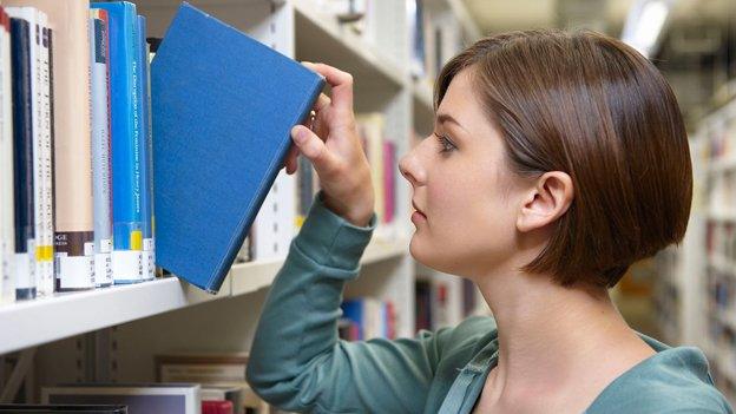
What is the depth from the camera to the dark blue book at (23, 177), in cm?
70.3
